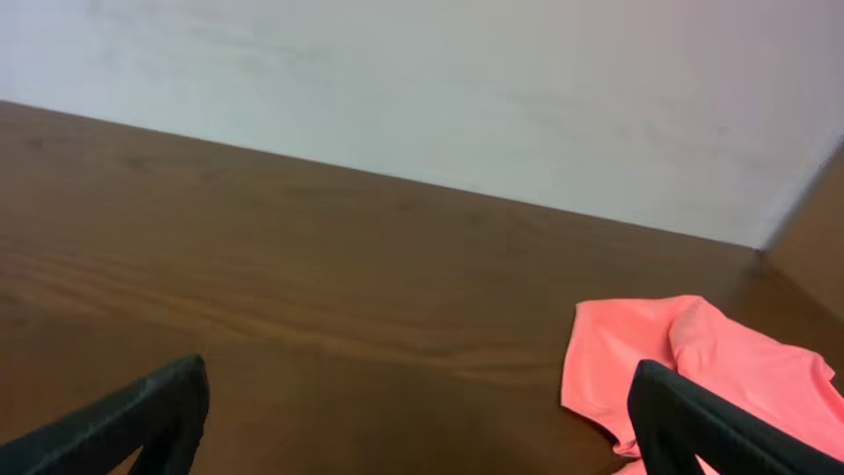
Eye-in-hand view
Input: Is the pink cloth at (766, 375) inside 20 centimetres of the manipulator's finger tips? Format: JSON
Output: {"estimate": false}
